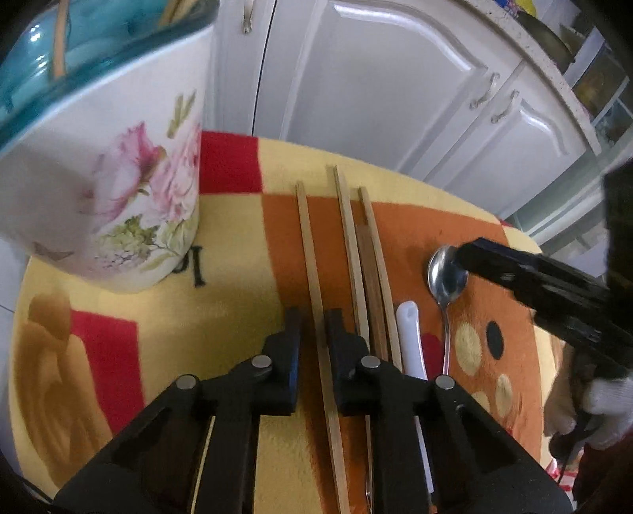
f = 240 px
**Question:** What's the z-distance of the white plastic utensil at (409, 336) from the camera?
A: 126 mm
B: 267 mm
C: 59 mm
**Answer:** A

**Question:** what is distance of the point at (175, 299) to the camera
A: 461 mm
B: 925 mm
C: 115 mm
D: 230 mm
**Answer:** C

**Question:** Is the patterned cloth at (237, 300) nearer than 50 mm to the camera or not?
A: No
B: Yes
**Answer:** A

**Question:** which is deeper the metal spoon at (447, 276) or the floral utensil holder at (118, 185)
A: the floral utensil holder
B: the metal spoon
**Answer:** B

**Question:** Depth-wise, which is further back, the point at (186, 202) or the point at (400, 326)?
A: the point at (400, 326)
B: the point at (186, 202)
**Answer:** A

**Question:** Is the camera more than 90 mm away from the point at (306, 259)?
A: Yes
B: No
**Answer:** A

**Question:** Which is closest to the camera between the point at (270, 235) and the point at (223, 101)?
A: the point at (270, 235)
B: the point at (223, 101)
**Answer:** A

